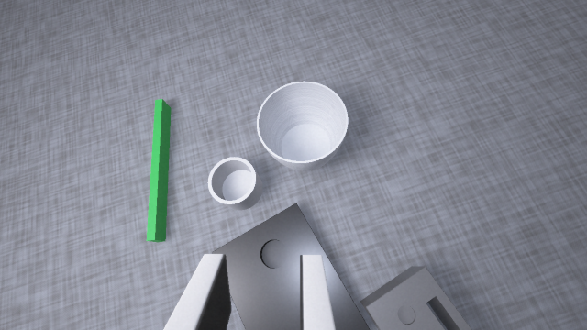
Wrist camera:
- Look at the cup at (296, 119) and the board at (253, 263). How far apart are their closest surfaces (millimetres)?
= 36
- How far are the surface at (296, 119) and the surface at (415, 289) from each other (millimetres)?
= 224
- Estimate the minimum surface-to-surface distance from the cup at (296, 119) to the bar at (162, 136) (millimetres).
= 138
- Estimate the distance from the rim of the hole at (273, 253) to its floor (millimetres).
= 10
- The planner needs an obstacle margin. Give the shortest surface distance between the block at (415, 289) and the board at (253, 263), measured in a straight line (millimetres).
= 6
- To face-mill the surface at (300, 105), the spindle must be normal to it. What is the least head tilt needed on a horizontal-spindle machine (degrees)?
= 13
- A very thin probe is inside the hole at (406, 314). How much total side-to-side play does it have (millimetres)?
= 15
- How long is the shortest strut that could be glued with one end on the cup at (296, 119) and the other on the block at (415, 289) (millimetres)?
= 134
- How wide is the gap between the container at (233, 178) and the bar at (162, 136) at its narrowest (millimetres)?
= 69
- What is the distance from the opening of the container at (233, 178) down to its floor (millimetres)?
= 34
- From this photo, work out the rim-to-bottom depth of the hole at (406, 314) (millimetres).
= 3
